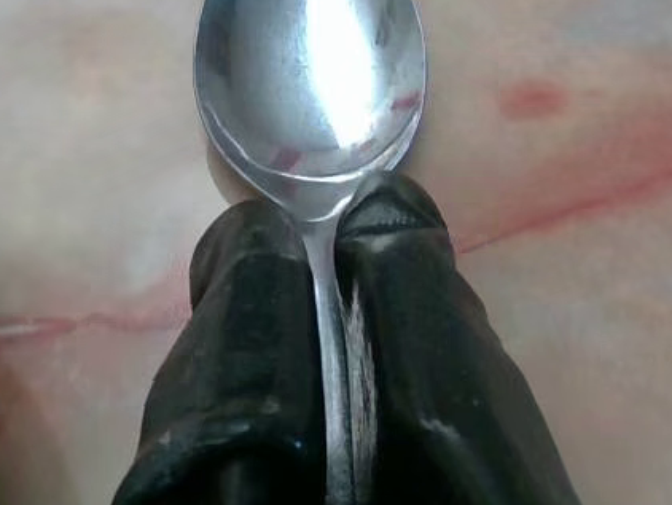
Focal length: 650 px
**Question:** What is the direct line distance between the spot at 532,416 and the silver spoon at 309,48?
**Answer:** Straight-line distance, the spot at 532,416 to the silver spoon at 309,48: 7.2 centimetres.

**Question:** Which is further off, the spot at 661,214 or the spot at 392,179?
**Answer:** Looking at the spot at 661,214 and the spot at 392,179, the one further back is the spot at 661,214.

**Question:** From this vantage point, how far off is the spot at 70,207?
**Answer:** The estimated depth of the spot at 70,207 from the camera is 11.3 centimetres.

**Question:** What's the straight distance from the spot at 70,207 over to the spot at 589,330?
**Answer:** Measured in 3D, the distance from the spot at 70,207 to the spot at 589,330 is 9.0 centimetres.

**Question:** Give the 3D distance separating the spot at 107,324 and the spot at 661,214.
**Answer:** As the crow flies, the spot at 107,324 to the spot at 661,214 is 9.5 centimetres.

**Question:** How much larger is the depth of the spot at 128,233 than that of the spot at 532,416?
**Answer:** The additional distance from the camera to the spot at 128,233, beyond the spot at 532,416, is 4.6 centimetres.

